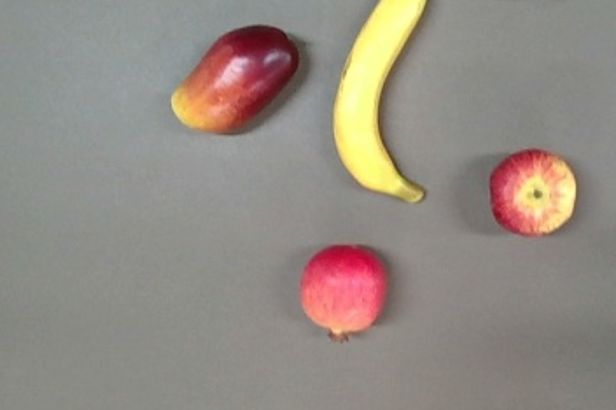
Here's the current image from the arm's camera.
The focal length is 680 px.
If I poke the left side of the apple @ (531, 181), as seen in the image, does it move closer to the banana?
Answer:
no
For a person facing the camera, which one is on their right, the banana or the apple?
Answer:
the banana
